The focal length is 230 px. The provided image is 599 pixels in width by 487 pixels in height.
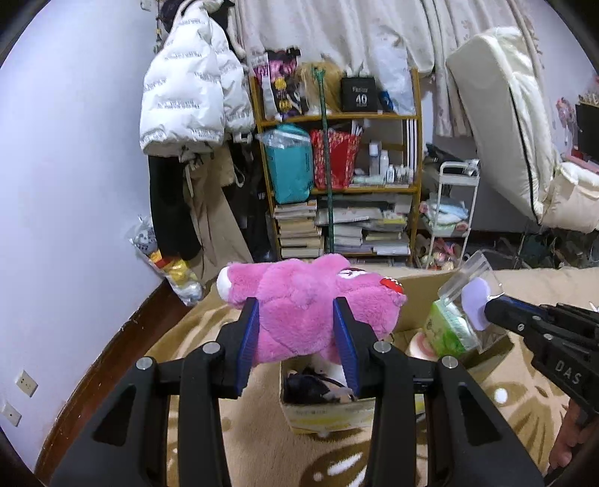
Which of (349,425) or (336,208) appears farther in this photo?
(336,208)

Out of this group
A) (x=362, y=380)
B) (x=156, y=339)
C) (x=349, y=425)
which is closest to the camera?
(x=362, y=380)

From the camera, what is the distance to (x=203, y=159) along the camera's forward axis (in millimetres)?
851

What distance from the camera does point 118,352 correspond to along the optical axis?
744 millimetres

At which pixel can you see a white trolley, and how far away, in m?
(449, 210), 0.831 m

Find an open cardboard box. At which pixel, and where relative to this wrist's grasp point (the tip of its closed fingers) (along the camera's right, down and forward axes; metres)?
(326, 414), offset (0.025, 0.108, 0.024)

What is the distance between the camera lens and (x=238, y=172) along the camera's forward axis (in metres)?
1.038

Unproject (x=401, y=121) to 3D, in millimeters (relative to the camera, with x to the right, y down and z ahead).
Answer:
(543, -633, 976)

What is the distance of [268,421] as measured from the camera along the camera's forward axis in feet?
0.731

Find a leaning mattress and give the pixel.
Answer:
[505,124]

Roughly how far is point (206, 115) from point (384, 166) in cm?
79.1

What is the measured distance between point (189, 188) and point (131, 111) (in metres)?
0.554

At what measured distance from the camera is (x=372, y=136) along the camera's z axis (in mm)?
1063

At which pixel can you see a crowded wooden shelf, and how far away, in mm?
[368, 190], 949 mm

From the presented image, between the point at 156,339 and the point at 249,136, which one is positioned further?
the point at 156,339

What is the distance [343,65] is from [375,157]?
0.474 metres

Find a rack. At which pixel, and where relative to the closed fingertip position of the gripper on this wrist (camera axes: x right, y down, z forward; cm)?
(368, 116), offset (29.5, -55.3, 67.0)

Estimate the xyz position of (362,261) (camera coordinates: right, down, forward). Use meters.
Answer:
(0.335, 0.084, 1.129)

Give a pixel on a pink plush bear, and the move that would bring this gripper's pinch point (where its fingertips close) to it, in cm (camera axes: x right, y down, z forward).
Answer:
(300, 296), offset (0.2, -1.0, -2.0)

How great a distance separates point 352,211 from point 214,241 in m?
0.660

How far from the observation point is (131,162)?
0.826 metres

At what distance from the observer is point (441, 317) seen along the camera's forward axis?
0.207 m

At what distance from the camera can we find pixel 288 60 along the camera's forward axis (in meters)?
0.714
